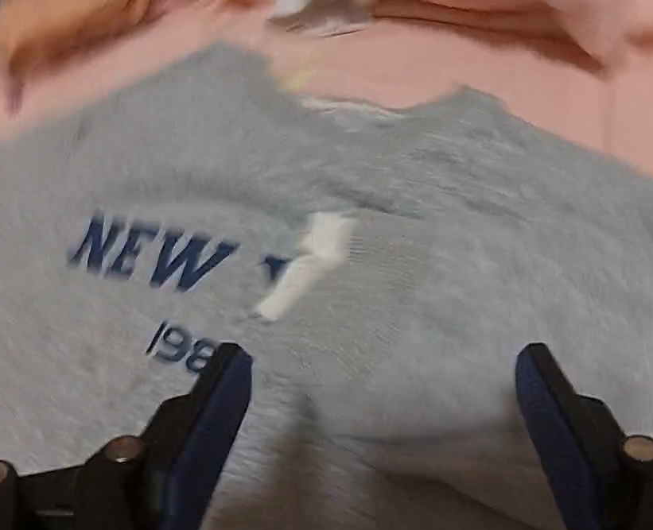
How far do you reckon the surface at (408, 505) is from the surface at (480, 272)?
About 106 mm.

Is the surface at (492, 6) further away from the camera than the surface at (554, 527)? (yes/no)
Yes.

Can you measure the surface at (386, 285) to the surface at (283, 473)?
It's about 93 mm.

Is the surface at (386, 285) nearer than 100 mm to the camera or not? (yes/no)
No.

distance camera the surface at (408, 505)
Depth: 158 mm.

